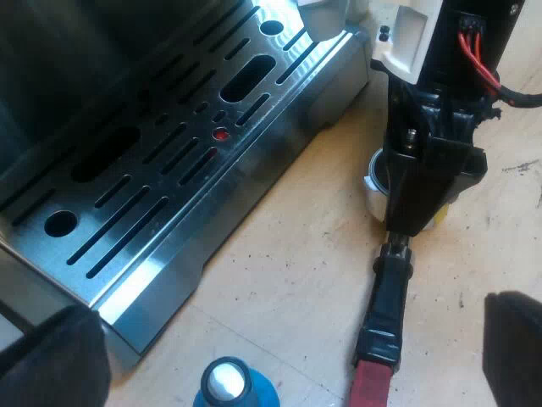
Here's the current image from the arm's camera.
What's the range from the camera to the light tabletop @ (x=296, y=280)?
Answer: That's 34.6 cm.
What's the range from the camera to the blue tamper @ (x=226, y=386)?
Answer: That's 24.6 cm.
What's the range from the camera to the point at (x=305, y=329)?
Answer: That's 32.7 cm.
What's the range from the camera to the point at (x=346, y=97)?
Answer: That's 41.4 cm.
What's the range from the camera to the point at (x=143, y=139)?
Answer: That's 34.1 cm.
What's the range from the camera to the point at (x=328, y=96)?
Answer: That's 38.5 cm.
